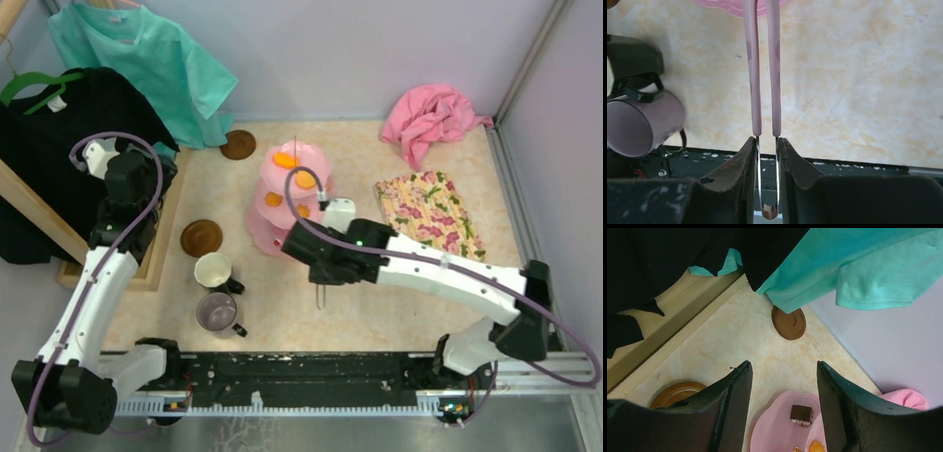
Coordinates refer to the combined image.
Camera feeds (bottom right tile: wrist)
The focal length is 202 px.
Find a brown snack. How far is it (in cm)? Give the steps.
Pixel: (801, 413)
Edge pixels: (800, 426), (803, 406)
Apparent size = sqrt((803 - 800)^2 + (426 - 406)^2) = 20 px
Real size: about 4.5 cm
Distance = focal length * real size / apparent size = 202 * 4.5 / 20 = 45.5 cm
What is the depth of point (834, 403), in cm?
9.6
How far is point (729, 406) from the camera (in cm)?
8.7
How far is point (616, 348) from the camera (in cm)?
29.3
